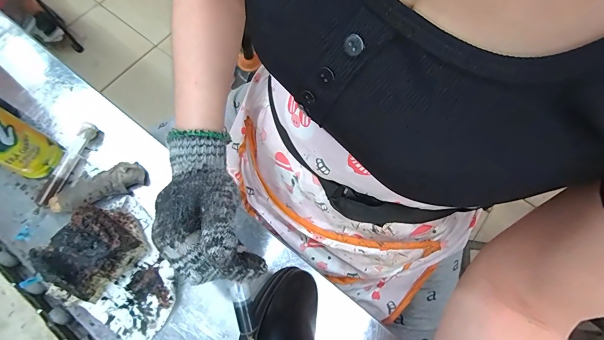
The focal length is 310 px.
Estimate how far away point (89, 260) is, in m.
0.33
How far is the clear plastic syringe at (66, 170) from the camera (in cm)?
43.6
